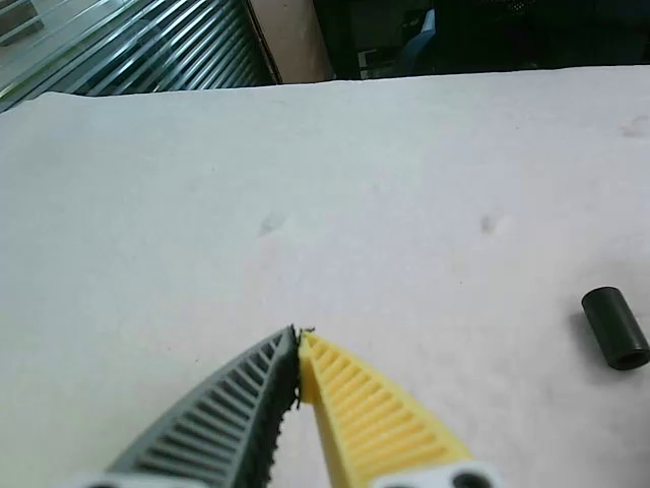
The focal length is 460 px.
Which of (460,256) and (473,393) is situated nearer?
(473,393)

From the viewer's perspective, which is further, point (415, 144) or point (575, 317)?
point (415, 144)

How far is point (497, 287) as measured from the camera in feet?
0.799

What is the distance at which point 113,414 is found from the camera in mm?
230

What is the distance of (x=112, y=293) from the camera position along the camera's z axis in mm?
292

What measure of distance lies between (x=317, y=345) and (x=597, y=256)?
0.193m

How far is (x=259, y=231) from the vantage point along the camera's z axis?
31.0 cm

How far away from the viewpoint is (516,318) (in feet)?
0.749

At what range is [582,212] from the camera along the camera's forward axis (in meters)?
0.270

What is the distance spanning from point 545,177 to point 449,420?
0.179 meters

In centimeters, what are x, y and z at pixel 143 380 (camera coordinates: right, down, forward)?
(-9.6, 7.1, 24.1)

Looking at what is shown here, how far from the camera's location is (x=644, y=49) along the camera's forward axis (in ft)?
1.395

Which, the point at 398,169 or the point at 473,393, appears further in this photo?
the point at 398,169

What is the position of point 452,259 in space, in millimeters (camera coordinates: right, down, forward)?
(72, 8, 263)

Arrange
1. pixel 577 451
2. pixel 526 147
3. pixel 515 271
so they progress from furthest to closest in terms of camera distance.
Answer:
pixel 526 147 → pixel 515 271 → pixel 577 451

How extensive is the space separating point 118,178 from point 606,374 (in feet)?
1.219

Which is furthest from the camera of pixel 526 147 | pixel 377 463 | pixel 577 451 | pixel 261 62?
pixel 261 62

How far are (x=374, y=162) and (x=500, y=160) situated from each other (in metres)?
0.088

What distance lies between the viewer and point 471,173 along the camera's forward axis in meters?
0.314

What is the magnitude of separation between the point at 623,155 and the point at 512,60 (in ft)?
0.877

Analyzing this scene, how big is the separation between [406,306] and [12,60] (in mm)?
715

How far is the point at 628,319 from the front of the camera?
0.199 metres

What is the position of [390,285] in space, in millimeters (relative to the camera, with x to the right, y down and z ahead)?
(36, 22, 258)
